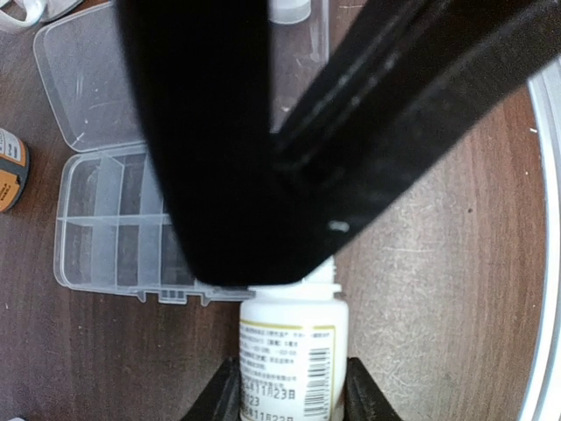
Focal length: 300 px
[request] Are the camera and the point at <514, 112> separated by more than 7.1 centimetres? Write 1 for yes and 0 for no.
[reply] 1
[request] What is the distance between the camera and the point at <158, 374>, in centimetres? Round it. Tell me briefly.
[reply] 12 centimetres from the camera.
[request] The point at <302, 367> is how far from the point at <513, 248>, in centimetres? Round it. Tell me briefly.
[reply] Roughly 13 centimetres.
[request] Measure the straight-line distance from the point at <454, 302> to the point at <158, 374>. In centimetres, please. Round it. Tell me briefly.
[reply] Close to 14 centimetres.
